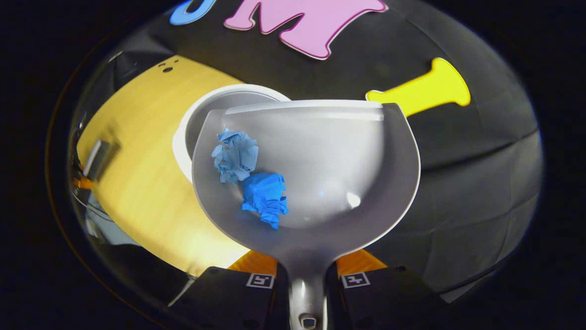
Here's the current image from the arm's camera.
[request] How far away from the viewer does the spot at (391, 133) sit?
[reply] That's 5.6 in.
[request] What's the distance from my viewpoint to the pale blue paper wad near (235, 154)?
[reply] That's 6.1 in.
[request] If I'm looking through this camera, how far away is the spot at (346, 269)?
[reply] The camera is 2.8 in from the spot at (346, 269).
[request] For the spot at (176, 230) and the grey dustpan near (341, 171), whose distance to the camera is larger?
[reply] The spot at (176, 230) is deeper.
